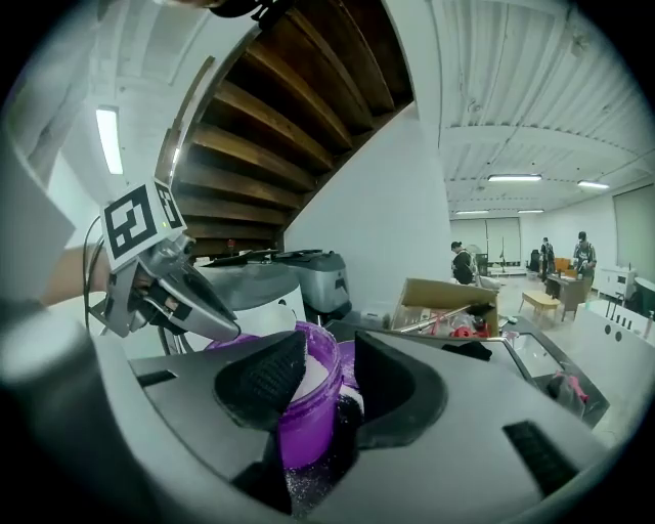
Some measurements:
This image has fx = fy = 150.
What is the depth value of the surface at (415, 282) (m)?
0.809 metres
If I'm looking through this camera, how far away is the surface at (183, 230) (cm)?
14.8 centimetres
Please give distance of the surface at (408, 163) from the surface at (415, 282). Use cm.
111.8 centimetres
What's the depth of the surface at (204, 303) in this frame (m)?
0.135 metres
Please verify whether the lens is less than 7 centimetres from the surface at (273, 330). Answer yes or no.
No
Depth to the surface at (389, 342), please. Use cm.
7.9 centimetres
